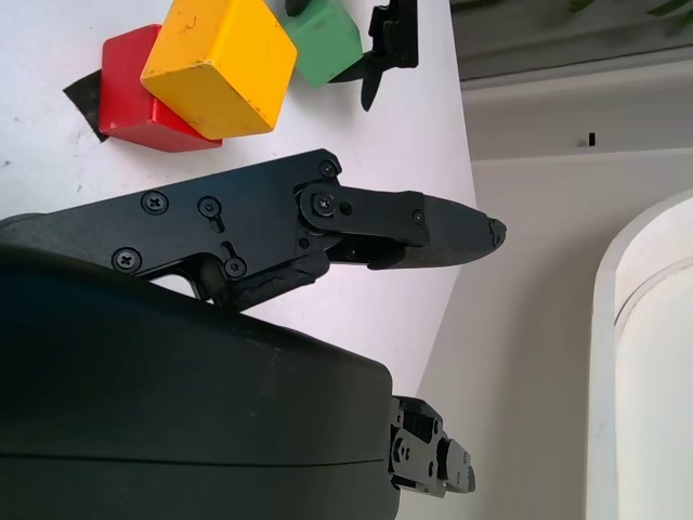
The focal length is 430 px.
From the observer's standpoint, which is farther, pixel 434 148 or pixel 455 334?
pixel 455 334

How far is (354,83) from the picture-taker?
47.3cm

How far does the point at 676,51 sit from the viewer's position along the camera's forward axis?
7.014 ft

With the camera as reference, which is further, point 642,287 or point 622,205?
point 622,205

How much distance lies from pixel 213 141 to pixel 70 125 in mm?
70

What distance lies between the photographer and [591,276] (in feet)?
3.957

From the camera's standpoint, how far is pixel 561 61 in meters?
2.400

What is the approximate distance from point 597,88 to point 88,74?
251.4cm

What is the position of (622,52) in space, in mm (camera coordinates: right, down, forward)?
(1423, -1114, 2250)

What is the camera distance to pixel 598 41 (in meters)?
2.261

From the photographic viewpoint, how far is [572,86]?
2190 millimetres

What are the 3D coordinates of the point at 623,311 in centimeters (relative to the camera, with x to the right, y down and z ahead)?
(67.7, 12.7, 106.8)

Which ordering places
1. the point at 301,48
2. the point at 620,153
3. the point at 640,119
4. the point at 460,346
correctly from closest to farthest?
1. the point at 301,48
2. the point at 460,346
3. the point at 620,153
4. the point at 640,119

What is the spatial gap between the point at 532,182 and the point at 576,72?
1.089 metres

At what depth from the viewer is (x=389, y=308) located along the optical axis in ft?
2.022

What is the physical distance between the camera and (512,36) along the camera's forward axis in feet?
7.885

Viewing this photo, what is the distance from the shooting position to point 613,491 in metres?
0.574

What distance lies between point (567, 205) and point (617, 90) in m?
1.114

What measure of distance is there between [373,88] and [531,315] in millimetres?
933

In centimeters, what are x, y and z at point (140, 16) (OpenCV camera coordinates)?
(-12.5, -14.2, 24.5)

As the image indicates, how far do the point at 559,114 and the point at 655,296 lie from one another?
1.283 metres

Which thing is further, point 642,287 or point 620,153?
point 620,153

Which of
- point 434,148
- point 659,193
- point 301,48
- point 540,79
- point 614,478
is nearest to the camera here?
point 301,48
